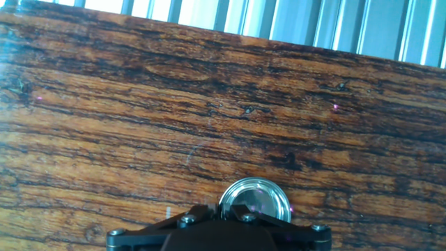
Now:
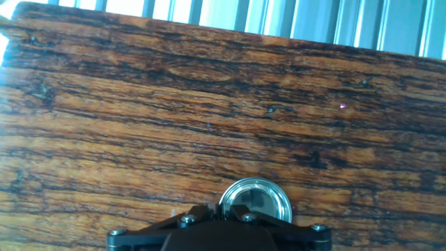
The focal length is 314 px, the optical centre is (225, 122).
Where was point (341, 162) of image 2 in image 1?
[316, 164]
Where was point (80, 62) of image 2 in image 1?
[57, 58]
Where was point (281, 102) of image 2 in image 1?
[259, 103]
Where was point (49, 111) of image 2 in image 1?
[26, 106]
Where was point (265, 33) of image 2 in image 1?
[245, 33]
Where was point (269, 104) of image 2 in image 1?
[246, 105]
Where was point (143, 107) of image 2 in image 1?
[119, 105]
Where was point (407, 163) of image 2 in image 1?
[382, 167]
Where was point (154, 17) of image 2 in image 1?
[133, 14]
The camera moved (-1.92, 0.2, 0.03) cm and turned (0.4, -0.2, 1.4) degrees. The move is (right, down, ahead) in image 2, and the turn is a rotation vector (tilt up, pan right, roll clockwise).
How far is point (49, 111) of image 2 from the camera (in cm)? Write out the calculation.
In image 1: (26, 106)
Lens distortion: small
Corrected for the turn = (26, 106) rotated by (-0.4, 0.2, -1.4) degrees = (27, 113)
Shift in x = 27 − 49 = -22 px
Pixels from centre = 27 − 225 = -198 px
Depth = (focal length × move right − pixels from centre × move ahead) / shift = (314 × (-1.92) − (-198) × 0.03) / (-22) = (-602.88 − (-5.94)) / (-22) = -596.94 / (-22) = 27.1 cm
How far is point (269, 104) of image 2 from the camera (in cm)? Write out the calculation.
In image 1: (246, 105)
Lens distortion: small
Corrected for the turn = (246, 105) rotated by (-0.4, 0.2, -1.4) degrees = (247, 107)
Shift in x = 247 − 269 = -22 px
Pixels from centre = 247 − 225 = 22 px
Depth = (focal length × move right − pixels from centre × move ahead) / shift = (314 × (-1.92) − 22 × 0.03) / (-22) = (-602.88 − 0.66) / (-22) = -603.54 / (-22) = 27.4 cm
